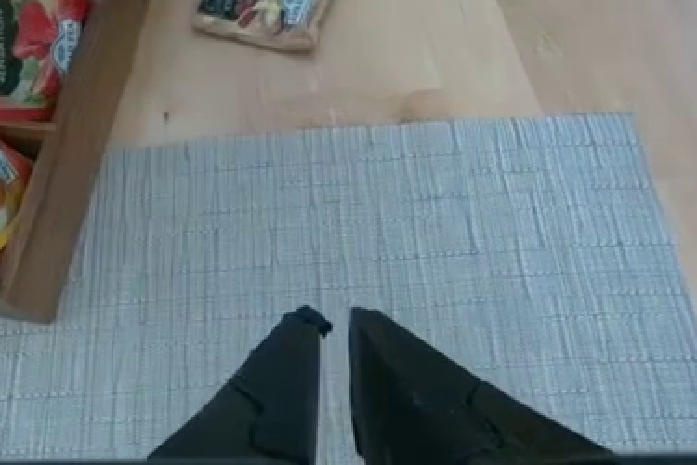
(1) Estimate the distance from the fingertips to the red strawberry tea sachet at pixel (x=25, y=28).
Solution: 0.240 m
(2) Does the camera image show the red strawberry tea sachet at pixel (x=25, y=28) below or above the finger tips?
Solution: above
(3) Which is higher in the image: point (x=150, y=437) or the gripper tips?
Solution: the gripper tips
